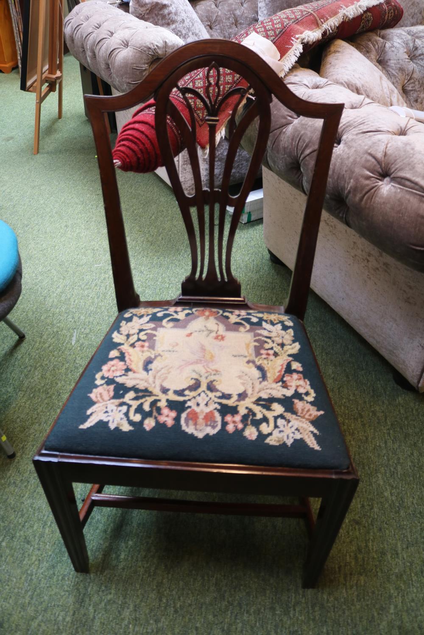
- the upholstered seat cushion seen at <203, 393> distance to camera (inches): 43
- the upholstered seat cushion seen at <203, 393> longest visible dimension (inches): 18
